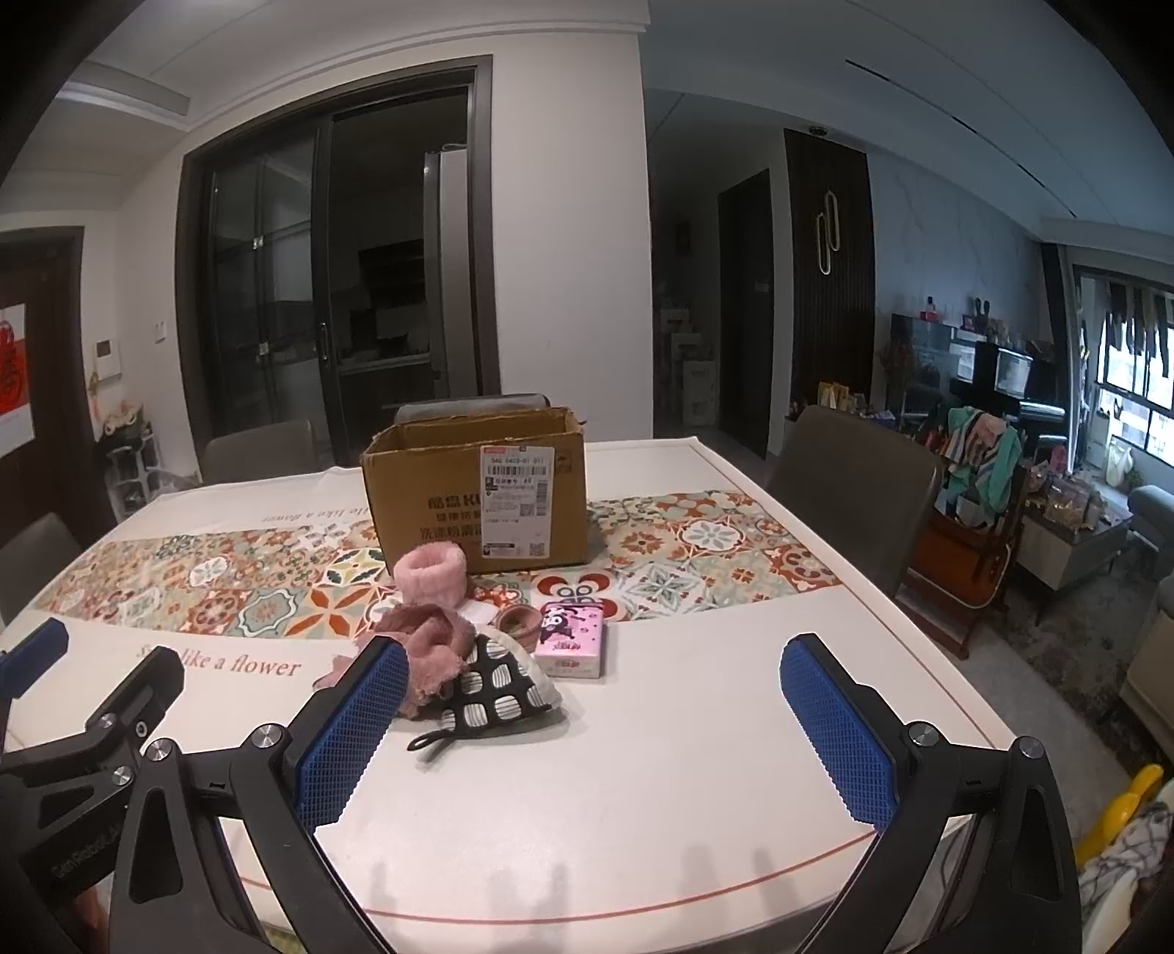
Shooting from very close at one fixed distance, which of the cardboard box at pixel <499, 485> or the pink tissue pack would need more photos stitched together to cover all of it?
The cardboard box
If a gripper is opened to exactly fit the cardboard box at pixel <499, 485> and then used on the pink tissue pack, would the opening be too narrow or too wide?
Too wide
